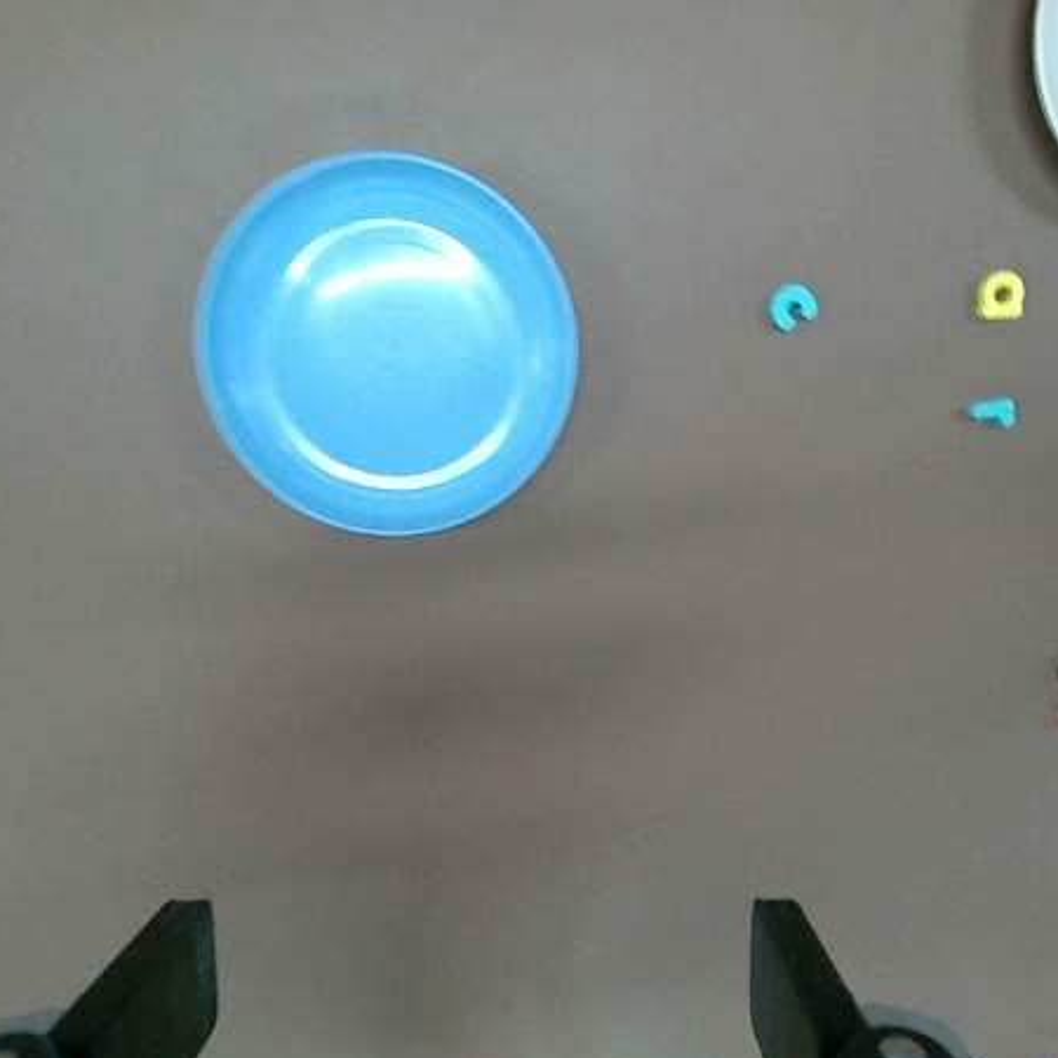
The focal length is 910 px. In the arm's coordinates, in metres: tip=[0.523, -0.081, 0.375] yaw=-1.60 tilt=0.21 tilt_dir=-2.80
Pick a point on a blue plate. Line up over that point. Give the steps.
Blue plate: at (389, 346)
Where the gripper would land: (474, 505)
Error right in the picture ≈ -0.043 m
Error up in the picture ≈ 0.086 m
Picture right, in the arm's axes = (cos(yaw), sin(yaw)) = (cos(-1.60), sin(-1.60)) = (-0.029, -1.000)
Picture up, in the arm's axes = (-sin(yaw), cos(yaw)) = (1.000, -0.029)
Move = error right × picture right + error up × picture up = -0.043 × (-0.029, -1.000) + 0.086 × (1.000, -0.029) = (0.087, 0.041) m
Goal = tip + move = (0.523, -0.081) + (0.087, 0.041) = (0.610, -0.040) m
Length of the move = √(0.087² + 0.041²) = 0.096 m
Lined up to begin with (within 0.02 m)? 0.096 ≥ 0.02, so no
